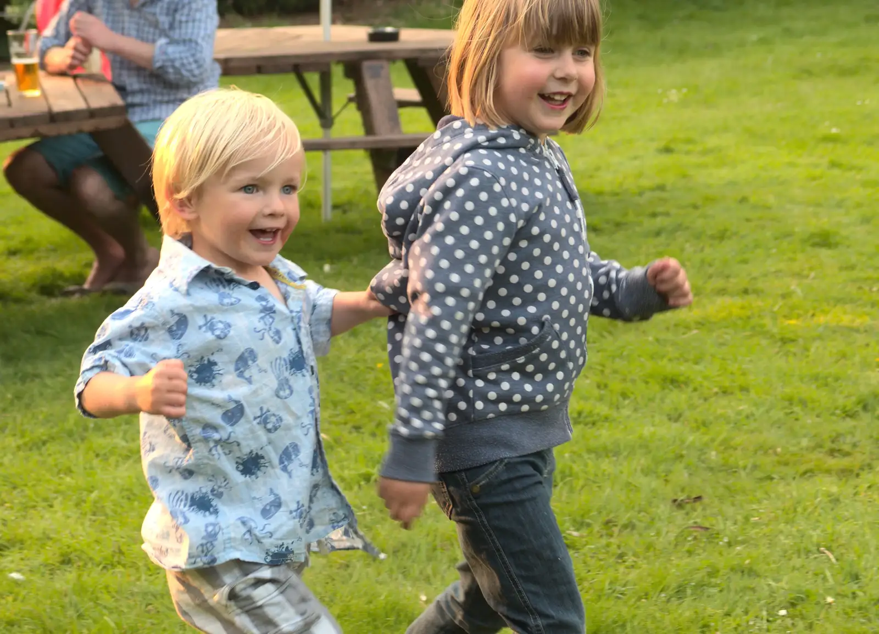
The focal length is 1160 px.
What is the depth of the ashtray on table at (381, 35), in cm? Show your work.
Edge pixels: (367, 34), (399, 34)
Actual size ≈ 18.9 cm
Apparent size = 399 - 367 = 32 px
Depth = focal length * actual size / apparent size = 1160 * 18.9 / 32 = 685.1 cm
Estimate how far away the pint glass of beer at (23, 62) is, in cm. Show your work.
Edge pixels: (22, 30), (26, 96)
Actual size ≈ 29.9 cm
Apparent size = sqrt((26 - 22)^2 + (96 - 30)^2) = 66 px
Depth = focal length * actual size / apparent size = 1160 * 29.9 / 66 = 525.5 cm
